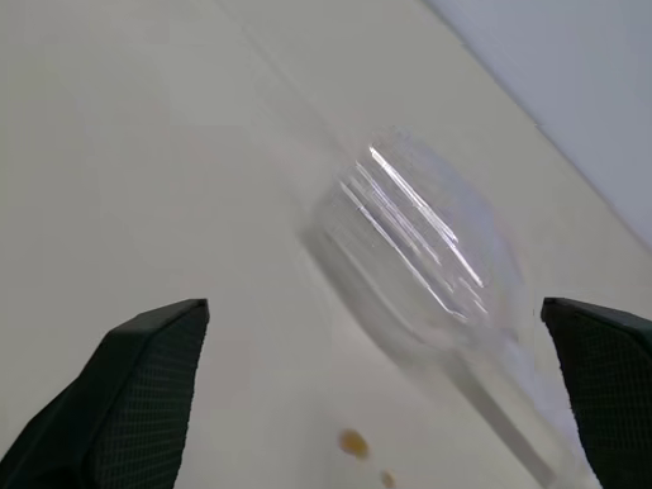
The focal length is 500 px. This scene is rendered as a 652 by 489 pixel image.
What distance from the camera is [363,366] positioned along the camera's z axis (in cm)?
23.1

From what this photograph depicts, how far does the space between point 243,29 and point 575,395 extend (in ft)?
1.072

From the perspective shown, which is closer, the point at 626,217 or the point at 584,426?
the point at 584,426

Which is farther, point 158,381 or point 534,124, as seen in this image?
point 534,124

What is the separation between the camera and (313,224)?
0.265 meters

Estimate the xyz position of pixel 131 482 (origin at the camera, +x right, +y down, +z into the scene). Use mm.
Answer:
(-26, 31, 64)

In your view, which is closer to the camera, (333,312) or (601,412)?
(601,412)

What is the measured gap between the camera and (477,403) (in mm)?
264

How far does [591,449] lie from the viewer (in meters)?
0.083

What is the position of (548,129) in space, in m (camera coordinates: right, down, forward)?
(0.282, -0.145, 0.641)

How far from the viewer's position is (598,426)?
0.081 metres

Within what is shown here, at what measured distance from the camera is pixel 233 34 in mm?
334

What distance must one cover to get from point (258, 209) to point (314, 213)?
34mm

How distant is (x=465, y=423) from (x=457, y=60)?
1.627 ft

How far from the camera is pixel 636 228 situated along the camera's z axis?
63.9 cm

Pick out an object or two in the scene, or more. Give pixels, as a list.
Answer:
- glass bowl (414, 260)

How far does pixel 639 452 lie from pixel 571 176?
2.076ft

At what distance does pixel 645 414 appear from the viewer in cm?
7.0
